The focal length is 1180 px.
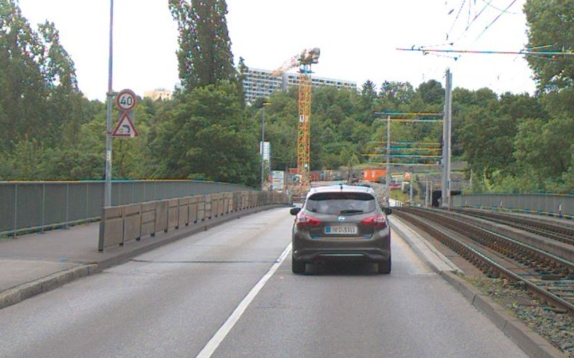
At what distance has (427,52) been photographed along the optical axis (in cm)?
3565

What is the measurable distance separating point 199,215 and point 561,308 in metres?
24.3

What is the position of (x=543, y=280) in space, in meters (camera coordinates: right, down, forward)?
(4.41, 1.67, 19.97)

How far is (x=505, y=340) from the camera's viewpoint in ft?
39.2

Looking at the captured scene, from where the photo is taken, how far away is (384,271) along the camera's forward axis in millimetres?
20289

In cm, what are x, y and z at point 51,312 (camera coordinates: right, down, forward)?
(-291, 157, 1475)

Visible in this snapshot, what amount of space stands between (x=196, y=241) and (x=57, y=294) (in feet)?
44.5

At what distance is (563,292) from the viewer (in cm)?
1798

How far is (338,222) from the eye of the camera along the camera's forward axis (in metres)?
19.9

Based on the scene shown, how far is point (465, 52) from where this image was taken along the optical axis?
1404 inches

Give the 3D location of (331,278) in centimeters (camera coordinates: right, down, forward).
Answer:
(73, 157, 1945)

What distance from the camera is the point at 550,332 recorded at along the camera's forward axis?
11854mm

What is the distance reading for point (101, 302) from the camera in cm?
1583

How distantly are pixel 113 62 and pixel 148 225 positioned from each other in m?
9.43

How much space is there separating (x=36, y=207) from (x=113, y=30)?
9.53 m

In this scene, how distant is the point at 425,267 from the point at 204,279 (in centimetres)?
513

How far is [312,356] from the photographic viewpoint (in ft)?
35.5

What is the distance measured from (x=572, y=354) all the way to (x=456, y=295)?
659 cm
